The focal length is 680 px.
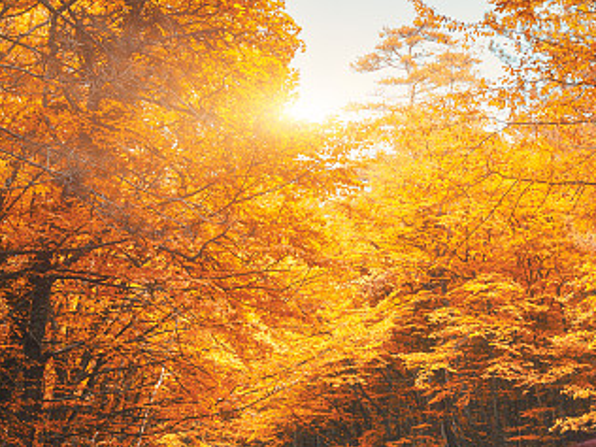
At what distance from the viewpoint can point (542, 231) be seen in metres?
16.5

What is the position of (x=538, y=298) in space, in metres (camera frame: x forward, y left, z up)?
(18.05, -6.71, -2.05)

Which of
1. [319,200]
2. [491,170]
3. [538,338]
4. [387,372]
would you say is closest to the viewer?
[491,170]

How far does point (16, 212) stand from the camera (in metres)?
9.45

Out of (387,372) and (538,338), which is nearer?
(538,338)

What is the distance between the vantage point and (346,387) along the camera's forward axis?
79.0 ft

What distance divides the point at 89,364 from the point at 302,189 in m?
6.42

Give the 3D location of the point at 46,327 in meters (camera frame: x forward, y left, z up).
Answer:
(10.90, 3.43, -1.57)

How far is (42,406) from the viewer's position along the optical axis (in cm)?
1028

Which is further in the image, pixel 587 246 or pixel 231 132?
pixel 587 246

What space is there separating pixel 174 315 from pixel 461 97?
4.92 meters

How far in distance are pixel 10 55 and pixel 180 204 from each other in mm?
3070

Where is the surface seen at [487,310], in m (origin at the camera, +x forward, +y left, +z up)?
(18.51, -5.34, -2.41)

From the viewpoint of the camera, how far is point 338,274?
9.46 m

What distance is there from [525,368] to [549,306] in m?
2.16

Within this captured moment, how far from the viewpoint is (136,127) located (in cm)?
843

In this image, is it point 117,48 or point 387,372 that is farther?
point 387,372

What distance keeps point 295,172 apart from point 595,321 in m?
10.5

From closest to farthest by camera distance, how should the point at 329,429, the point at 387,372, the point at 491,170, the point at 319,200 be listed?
the point at 491,170
the point at 319,200
the point at 387,372
the point at 329,429

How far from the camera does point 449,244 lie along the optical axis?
1919cm

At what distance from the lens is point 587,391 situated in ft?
49.3

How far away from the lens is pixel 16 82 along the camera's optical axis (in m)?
8.21

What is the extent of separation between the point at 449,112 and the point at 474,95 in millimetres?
343
